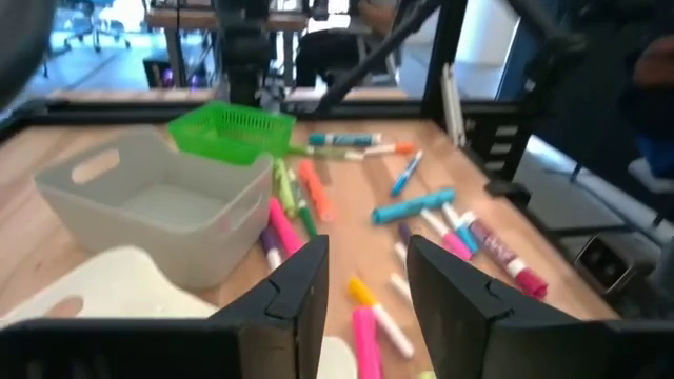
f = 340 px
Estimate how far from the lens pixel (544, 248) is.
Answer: 38.4 cm from the camera.
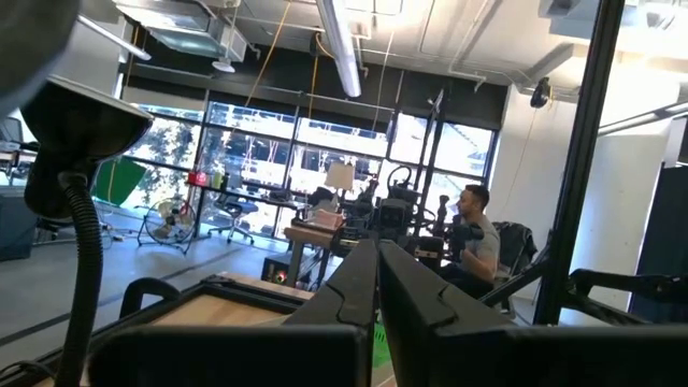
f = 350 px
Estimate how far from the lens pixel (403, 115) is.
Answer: 475.5 cm from the camera.
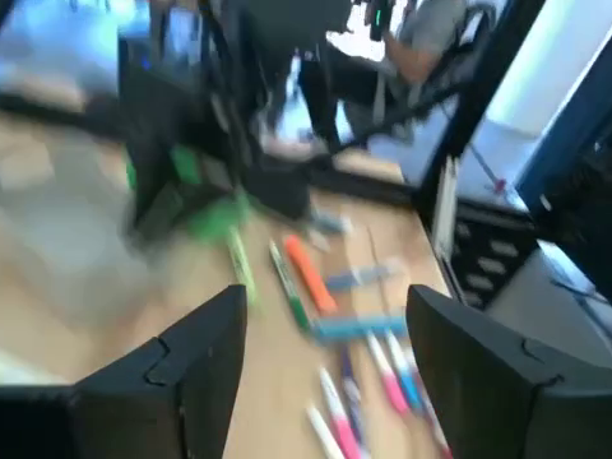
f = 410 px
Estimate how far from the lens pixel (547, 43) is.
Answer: 319.5 cm from the camera.
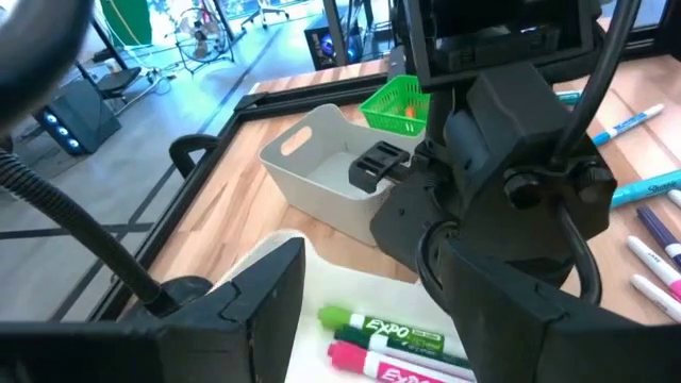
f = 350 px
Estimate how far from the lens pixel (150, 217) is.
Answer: 206.8 cm from the camera.
